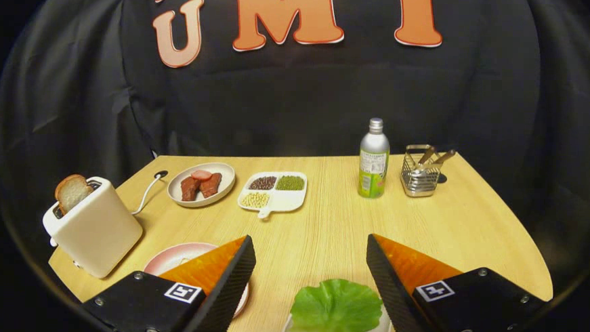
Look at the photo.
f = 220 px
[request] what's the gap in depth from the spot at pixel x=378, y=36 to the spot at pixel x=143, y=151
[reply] 19.8 inches.
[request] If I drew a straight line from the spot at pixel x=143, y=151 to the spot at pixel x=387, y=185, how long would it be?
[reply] 47.0 inches.
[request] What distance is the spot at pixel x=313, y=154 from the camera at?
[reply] 32.6 inches.
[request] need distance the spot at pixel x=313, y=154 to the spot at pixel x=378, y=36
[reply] 20.9 inches.
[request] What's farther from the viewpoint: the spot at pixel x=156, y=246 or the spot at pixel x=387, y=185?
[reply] The spot at pixel x=387, y=185.
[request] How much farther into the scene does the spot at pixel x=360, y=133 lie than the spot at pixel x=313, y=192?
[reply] 7.5 inches.
